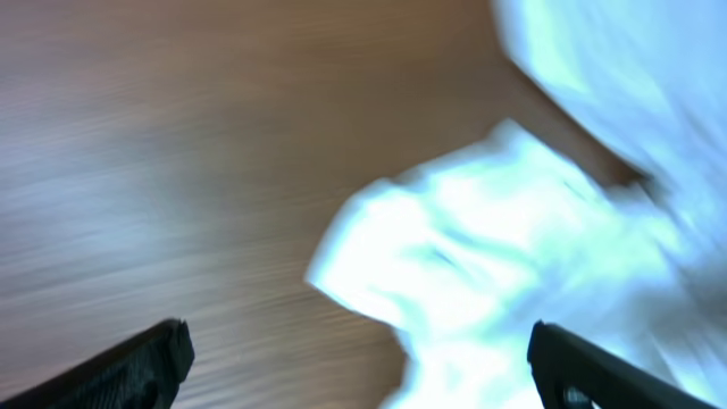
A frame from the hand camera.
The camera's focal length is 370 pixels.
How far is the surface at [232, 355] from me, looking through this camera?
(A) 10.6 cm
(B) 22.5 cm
(B) 22.5 cm
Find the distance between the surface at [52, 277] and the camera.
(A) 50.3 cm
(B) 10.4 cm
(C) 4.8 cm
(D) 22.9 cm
(D) 22.9 cm
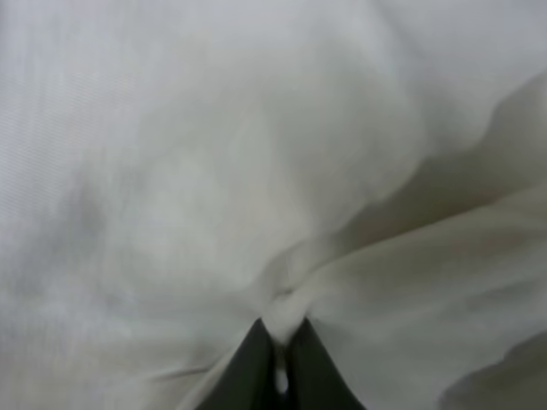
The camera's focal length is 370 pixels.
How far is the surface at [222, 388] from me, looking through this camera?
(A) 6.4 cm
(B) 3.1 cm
(A) 6.4 cm
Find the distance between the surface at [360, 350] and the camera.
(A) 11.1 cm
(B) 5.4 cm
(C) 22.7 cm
(A) 11.1 cm
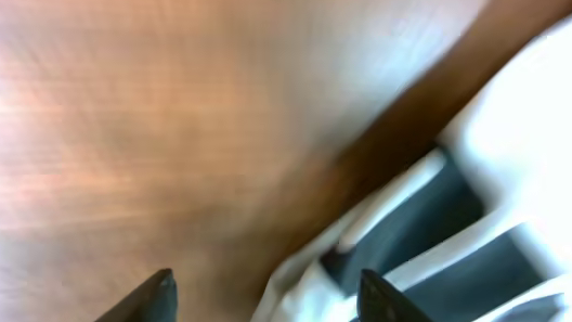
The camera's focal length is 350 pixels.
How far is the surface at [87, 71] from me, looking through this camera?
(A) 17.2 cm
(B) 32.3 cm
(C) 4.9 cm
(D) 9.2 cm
(D) 9.2 cm
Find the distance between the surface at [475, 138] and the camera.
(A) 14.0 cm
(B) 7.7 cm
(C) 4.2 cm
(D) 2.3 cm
(A) 14.0 cm
